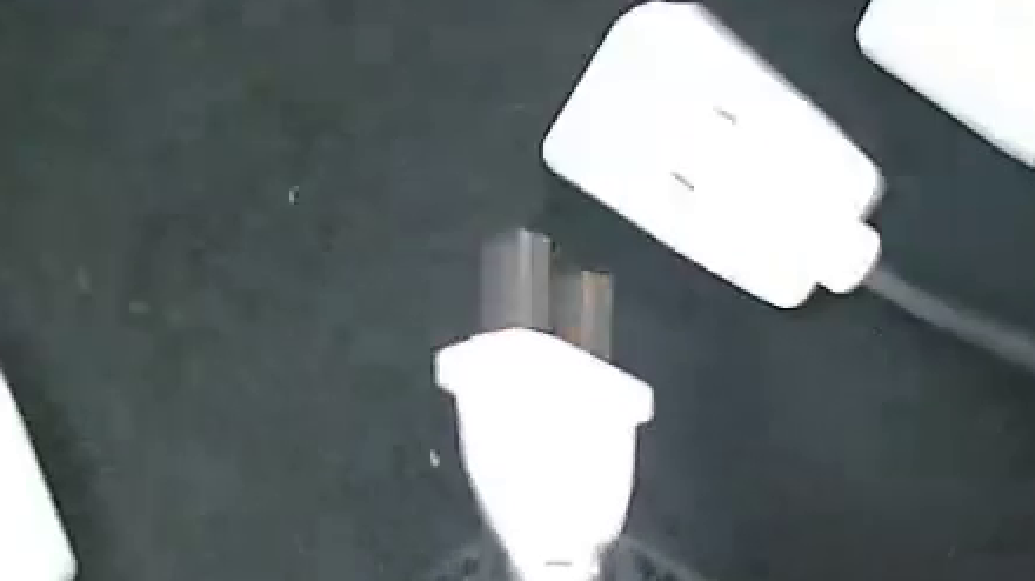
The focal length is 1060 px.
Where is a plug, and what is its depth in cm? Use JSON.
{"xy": [678, 128], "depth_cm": 16.8}
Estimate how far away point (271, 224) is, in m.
0.181
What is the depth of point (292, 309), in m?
0.185
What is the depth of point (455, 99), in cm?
18.0
